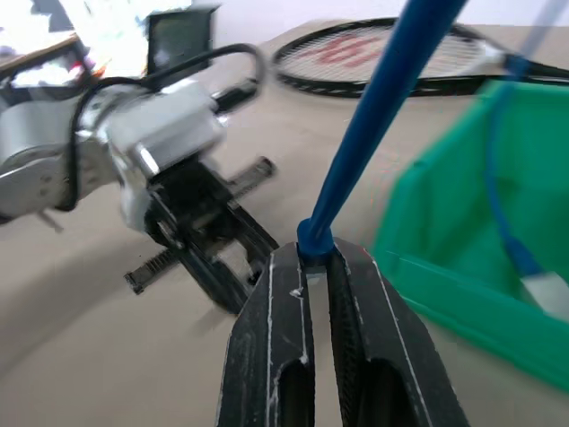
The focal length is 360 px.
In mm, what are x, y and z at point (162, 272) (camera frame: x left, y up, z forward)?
(79, -38, 229)

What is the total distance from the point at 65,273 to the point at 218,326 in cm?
16.7

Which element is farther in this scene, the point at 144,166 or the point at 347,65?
the point at 347,65

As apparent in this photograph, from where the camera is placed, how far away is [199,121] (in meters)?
0.188

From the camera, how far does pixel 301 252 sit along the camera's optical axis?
0.086 meters

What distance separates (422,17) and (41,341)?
1.000ft

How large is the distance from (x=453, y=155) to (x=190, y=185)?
148 mm

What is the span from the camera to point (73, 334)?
0.815 feet

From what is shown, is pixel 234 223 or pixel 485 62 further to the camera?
pixel 485 62

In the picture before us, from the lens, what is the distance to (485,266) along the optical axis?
0.697 feet

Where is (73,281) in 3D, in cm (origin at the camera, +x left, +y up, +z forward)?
(17.7, -5.7, 29.1)

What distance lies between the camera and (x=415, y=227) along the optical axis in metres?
0.188

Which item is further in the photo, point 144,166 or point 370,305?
point 144,166

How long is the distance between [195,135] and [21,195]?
0.399 ft

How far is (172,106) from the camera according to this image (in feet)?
0.607

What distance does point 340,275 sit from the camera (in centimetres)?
7.7

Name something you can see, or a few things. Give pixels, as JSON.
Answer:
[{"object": "blue cable", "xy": [374, 114]}]

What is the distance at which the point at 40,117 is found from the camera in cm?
21.8
